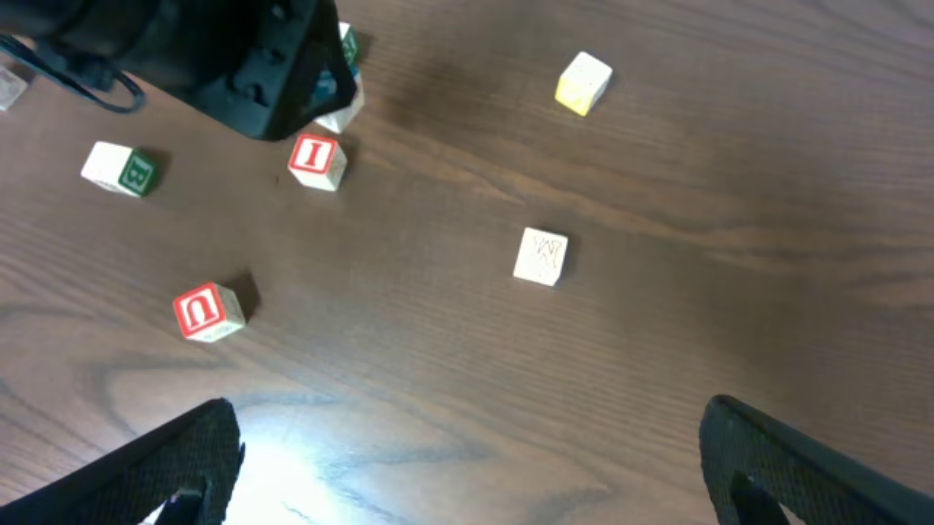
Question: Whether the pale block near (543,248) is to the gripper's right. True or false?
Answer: True

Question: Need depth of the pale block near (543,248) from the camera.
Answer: About 32.5 centimeters

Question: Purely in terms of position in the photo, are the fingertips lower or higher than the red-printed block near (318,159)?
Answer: Lower

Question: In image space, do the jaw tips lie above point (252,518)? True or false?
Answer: True

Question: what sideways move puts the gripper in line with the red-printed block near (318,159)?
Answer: Left 10.8 centimeters

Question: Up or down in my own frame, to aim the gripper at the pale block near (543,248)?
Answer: Down

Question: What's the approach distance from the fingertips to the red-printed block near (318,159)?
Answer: About 27.6 centimeters

